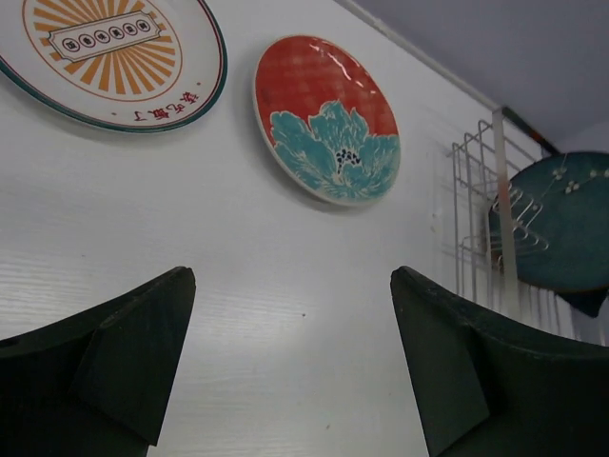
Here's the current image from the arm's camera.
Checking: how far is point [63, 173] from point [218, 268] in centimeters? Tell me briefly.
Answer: Roughly 14.0 centimetres in a straight line.
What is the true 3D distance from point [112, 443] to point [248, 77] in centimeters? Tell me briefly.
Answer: roughly 38.8 centimetres
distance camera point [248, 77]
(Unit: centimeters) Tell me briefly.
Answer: About 40.7 centimetres.
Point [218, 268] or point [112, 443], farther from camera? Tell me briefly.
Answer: Point [218, 268] is deeper.
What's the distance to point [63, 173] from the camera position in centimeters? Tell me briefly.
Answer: The depth is 28.0 centimetres.
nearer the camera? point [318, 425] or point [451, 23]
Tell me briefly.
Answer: Point [318, 425] is closer to the camera.
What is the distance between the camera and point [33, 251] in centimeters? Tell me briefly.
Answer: Approximately 25.7 centimetres.
